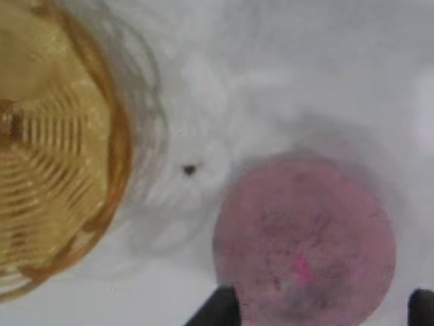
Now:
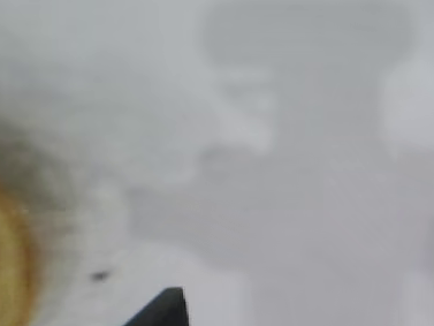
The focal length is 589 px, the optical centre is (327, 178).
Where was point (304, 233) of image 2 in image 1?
[429, 130]
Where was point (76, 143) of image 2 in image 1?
[172, 11]
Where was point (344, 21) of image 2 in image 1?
out of view
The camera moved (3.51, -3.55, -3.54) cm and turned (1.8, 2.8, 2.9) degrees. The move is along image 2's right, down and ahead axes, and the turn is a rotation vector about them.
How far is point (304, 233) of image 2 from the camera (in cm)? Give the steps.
Same point in image 1: (429, 130)
Lens distortion: small
Without the rotation = (429, 130) rotated by (-1.8, -2.8, -2.9) degrees = (397, 145)
Shift in x = 397 - 304 = 93 px
Pixels from centre = 397 - 327 = 70 px
Depth = (focal length · move right - pixels from centre · move ahead) / shift = (589 · 3.51 - 70 · (-3.54)) / 93 = (2067.39 - (-247.8)) / 93 = 2315.19 / 93 = 24.9 cm
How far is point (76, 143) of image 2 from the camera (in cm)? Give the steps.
Same point in image 1: (172, 11)
Lens distortion: small
Without the rotation = (172, 11) rotated by (-1.8, -2.8, -2.9) degrees = (134, 37)
Shift in y = 37 - 143 = -106 px
Pixels from centre = 37 - 178 = -141 px
Depth = (focal length · move down - pixels from centre · move ahead) / shift = (589 · (-3.55) - (-141) · (-3.54)) / (-106) = (-2090.95 - 499.14) / (-106) = -2590.09 / (-106) = 24.4 cm
